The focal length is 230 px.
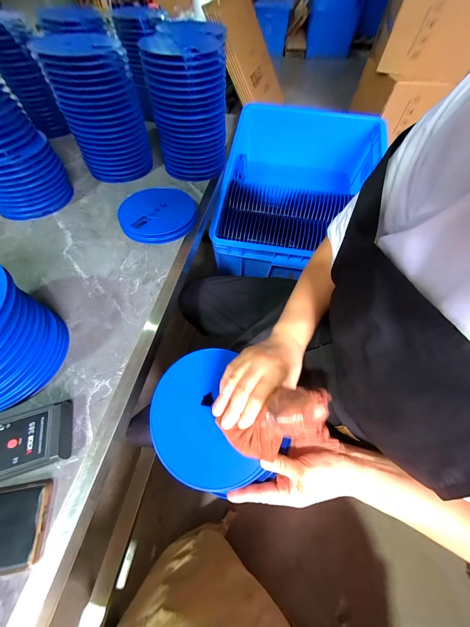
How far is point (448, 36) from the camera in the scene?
103.6cm

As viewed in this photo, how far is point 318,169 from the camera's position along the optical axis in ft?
2.864

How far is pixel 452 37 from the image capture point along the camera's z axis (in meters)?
1.046

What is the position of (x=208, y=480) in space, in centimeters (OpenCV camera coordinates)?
(-3.2, 19.8, 26.7)

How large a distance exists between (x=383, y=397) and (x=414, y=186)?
0.659 ft

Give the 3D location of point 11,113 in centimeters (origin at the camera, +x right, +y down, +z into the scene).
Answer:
(-45.4, -40.5, 45.8)

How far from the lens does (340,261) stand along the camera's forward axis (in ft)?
0.895

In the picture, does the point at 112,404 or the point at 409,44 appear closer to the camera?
the point at 112,404

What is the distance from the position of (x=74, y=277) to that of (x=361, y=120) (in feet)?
3.079

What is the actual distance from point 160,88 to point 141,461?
2.787ft

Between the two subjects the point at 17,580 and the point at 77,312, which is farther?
the point at 77,312

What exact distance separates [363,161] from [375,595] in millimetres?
1225

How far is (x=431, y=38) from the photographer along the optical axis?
104.2 cm

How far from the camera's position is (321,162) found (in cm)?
85.3

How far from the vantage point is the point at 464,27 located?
3.362 feet

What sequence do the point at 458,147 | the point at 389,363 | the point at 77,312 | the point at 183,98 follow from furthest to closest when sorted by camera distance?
the point at 183,98
the point at 77,312
the point at 389,363
the point at 458,147

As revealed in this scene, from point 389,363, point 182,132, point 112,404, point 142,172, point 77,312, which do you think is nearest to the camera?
point 389,363

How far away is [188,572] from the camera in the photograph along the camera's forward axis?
41.3cm

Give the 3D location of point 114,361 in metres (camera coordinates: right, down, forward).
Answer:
(-0.195, 0.078, 0.366)

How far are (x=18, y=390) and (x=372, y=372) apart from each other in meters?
0.470

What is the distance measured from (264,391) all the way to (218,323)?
0.941ft

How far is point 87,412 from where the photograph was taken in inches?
12.82

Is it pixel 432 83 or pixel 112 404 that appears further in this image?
pixel 432 83
